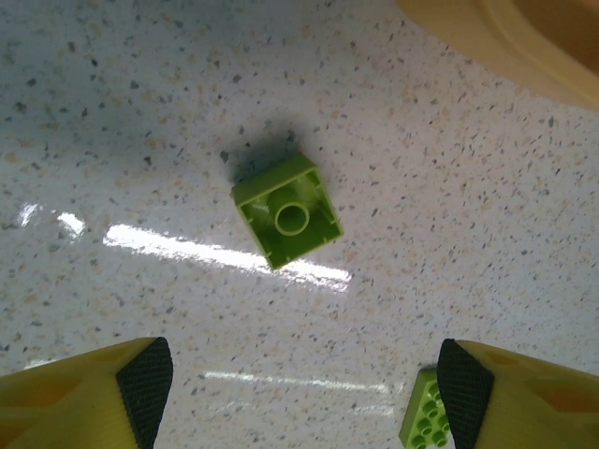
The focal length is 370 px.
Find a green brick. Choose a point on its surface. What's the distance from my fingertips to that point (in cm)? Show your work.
Where the fingertips would meet: pixel (304, 357), depth: about 9.3 cm
Green brick: pixel (284, 203), depth: about 13.2 cm
Ahead = object depth - fingertip depth = 13.2 - 9.3 = 3.9 cm
Right of the fingertips: about -0.7 cm
Down from the fingertips: about -4.2 cm
Distance = sqrt(ahead^2 + right^2 + down^2) = sqrt(3.9^2 + (-0.7)^2 + (-4.2)^2) = 5.8 cm
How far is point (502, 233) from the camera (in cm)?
19.6
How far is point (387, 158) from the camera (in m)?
0.159
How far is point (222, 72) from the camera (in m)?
0.128
